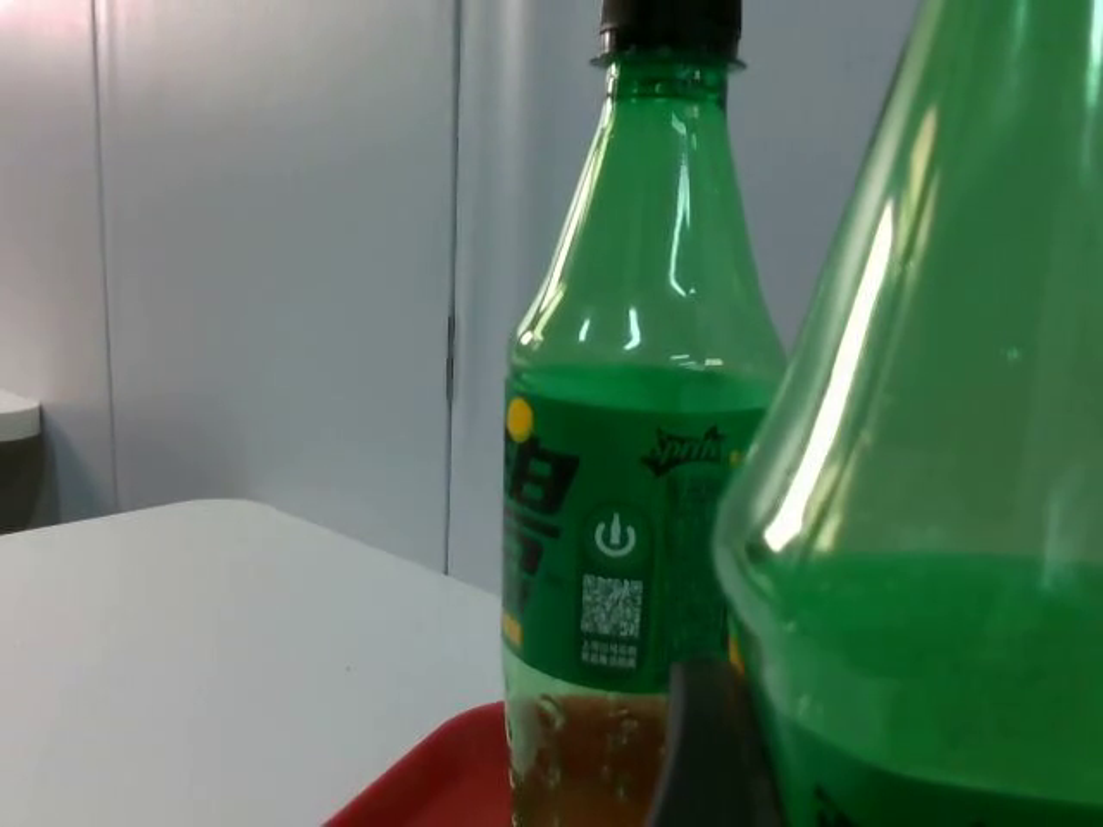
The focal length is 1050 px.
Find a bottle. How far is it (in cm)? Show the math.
Position in the image: (648, 357)
Endpoints: (507, 412), (762, 415)
Size in pixels = √((762 − 507)² + (415 − 412)²) = 255 px
Real size ≈ 5.2 cm
Distance from the camera = focal length × real size / size in pixels = 1050 × 5.2 / 255 = 21.4 cm
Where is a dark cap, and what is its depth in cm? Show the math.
Position in the image: (698, 26)
Endpoints: (600, 30), (740, 30)
Size in pixels = 740 − 600 = 140 px
Real size ≈ 2.7 cm
Distance from the camera = focal length × real size / size in pixels = 1050 × 2.7 / 140 = 20.2 cm
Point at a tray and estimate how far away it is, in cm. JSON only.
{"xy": [450, 783], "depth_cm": 35.5}
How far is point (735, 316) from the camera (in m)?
0.21
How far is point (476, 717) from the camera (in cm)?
36.4
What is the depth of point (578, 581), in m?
0.21
